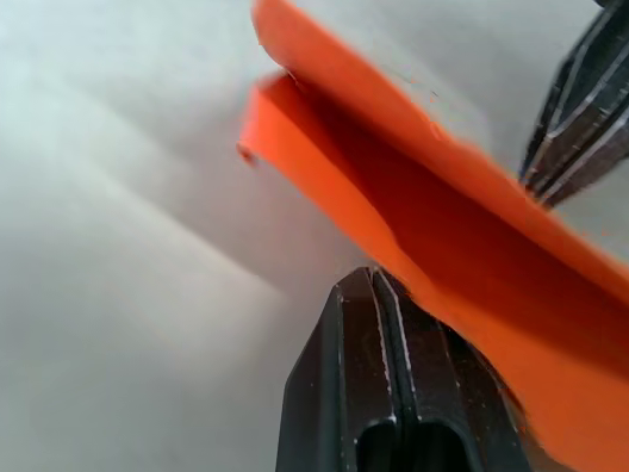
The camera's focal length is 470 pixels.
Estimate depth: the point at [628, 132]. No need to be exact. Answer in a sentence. From where the picture was taken, the point at [628, 132] is about 11 cm away.
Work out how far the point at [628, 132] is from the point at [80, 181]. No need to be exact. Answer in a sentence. From the point at [628, 132] to the point at [80, 181] it is 13 cm.
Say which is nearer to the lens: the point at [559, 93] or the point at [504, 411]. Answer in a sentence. Depth-wise, of the point at [559, 93] and the point at [504, 411], the nearer is the point at [504, 411].
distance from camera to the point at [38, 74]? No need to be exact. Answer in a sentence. Relative to the camera, the point at [38, 74] sits at a depth of 11 cm.
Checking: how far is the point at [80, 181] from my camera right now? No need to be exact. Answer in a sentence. The estimated depth of the point at [80, 181] from the camera is 10 cm.
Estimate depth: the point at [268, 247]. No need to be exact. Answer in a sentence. From the viewpoint of this photo, the point at [268, 247] is 10 cm away.
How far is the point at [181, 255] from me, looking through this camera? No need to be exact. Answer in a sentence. The distance between the lens and the point at [181, 255] is 10 cm.
